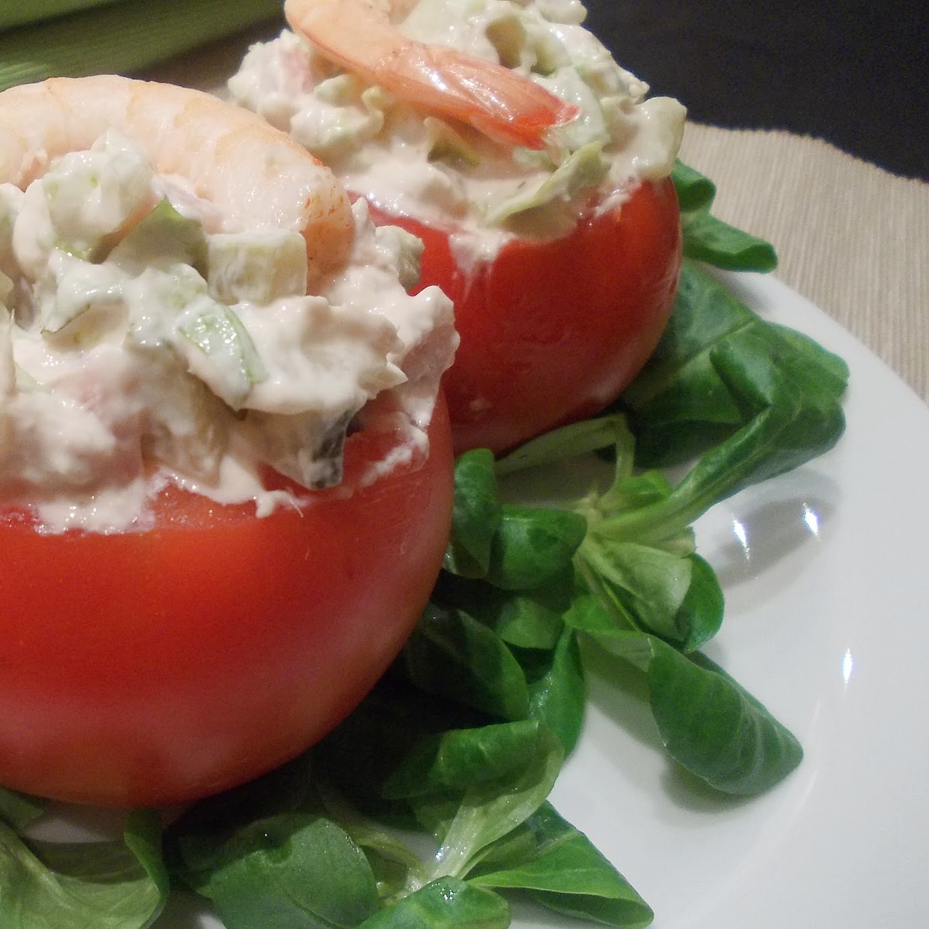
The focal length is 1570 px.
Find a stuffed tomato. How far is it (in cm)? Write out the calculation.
Location: (116, 447)
Endpoints: (94, 78), (133, 804)
Size in the image = sqrt((133 - 94)**2 + (804 - 78)**2) = 727 px
Actual size ~ 8.0 cm
Depth = focal length * actual size / size in the image = 1570 * 8.0 / 727 = 17.3 cm
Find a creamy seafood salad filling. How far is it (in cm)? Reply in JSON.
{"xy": [146, 347], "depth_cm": 16.4}
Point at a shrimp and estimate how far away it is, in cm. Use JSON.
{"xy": [24, 154], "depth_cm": 18.2}
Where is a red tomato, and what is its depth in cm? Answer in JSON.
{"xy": [100, 610], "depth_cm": 16.9}
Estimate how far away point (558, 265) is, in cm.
22.5
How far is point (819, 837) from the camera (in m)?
0.193
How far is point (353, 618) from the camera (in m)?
0.182
